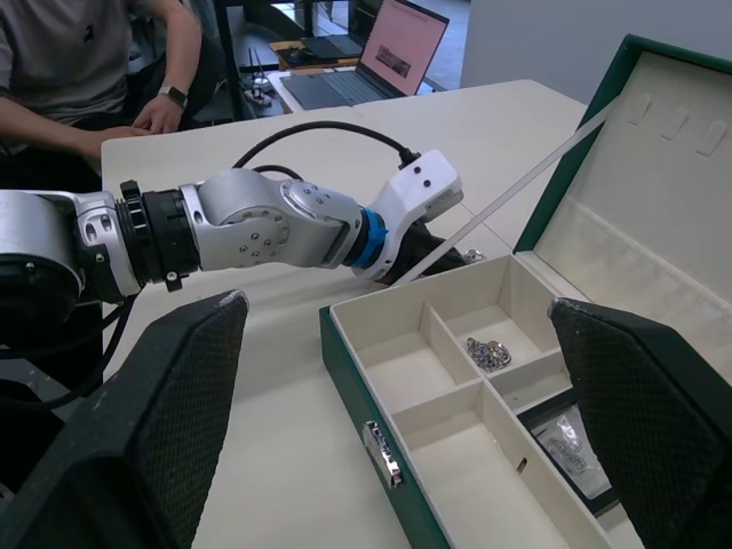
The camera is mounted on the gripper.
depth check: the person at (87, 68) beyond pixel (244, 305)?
yep
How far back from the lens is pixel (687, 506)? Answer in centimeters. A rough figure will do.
Pixel (687, 506) sits about 6 centimeters away.
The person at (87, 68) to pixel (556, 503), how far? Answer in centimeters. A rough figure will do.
About 114 centimeters.
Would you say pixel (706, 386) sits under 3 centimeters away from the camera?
nope
